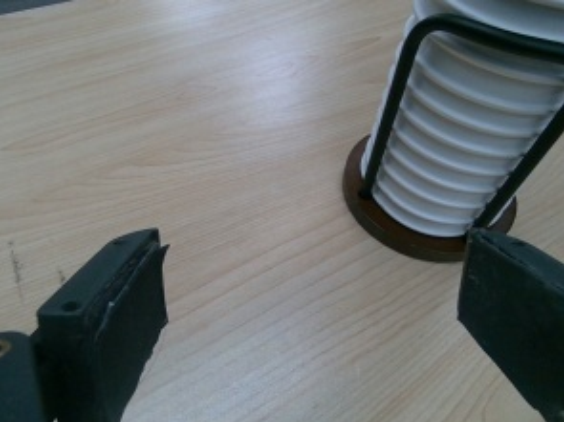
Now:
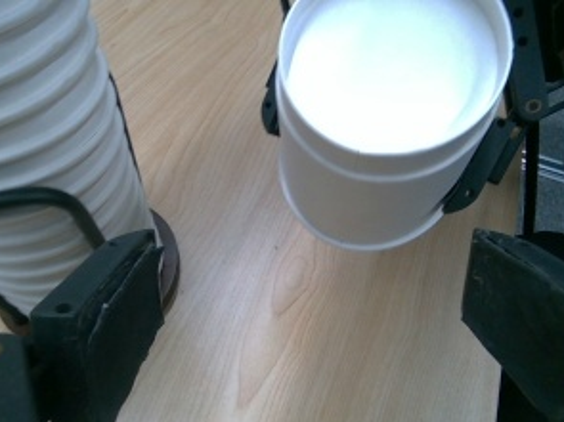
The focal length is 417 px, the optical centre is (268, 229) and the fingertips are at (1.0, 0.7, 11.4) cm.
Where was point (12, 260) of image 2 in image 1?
[465, 122]
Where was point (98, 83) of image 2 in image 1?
out of view
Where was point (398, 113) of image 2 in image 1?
out of view
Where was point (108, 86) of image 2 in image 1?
out of view
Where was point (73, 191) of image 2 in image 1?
out of view
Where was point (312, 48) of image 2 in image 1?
out of view
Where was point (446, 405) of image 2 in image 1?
out of view
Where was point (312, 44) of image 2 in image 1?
out of view
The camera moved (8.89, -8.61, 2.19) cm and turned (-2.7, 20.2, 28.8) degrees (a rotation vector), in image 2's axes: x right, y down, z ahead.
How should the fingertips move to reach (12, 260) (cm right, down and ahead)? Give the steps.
Same point in image 1: (465, 122)
Lens distortion: small
With the camera's turn undone = (465, 122) rotated by (2.7, -20.2, -28.8) degrees = (238, 67)
Disparity in x = 238 - 12 = 226 px
Pixels from centre = 238 - 268 = -30 px
Depth = (focal length × move right - pixels from centre × move ahead) / disparity = (417 × 8.89 - (-30) × 2.19) / 226 = (3707.13 - (-65.7)) / 226 = 3772.83 / 226 = 16.7 cm
Right of the camera = (x - centre x) × depth / focal length = (12 - 268) × 16.7 / 417 = -10.3 cm
Down from the camera = (y - centre y) × depth / focal length = (260 - 229) × 16.7 / 417 = 1.2 cm
From the fingertips = (right, down, depth) - fingertips = (-10.3, 1.2, 16.7) - (1.0, 0.7, 11.4) = (-11.3, 0.5, 5.3) cm
Would the fingertips close on that exact spot? no
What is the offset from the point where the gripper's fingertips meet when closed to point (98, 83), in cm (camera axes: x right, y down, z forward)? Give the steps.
Same point in image 1: out of view, so can't triangulate
Depth by eye ≈ 14.7 cm
Right of the camera = (x - centre x) × depth / focal length = (98 - 268) × 14.7 / 417 = -6.0 cm
Down from the camera = (y - centre y) × depth / focal length = (83 - 229) × 14.7 / 417 = -5.1 cm
From the fingertips = (right, down, depth) - fingertips = (-6.0, -5.1, 14.7) - (1.0, 0.7, 11.4) = (-7.0, -5.8, 3.3) cm
Would the fingertips close on that exact spot? no
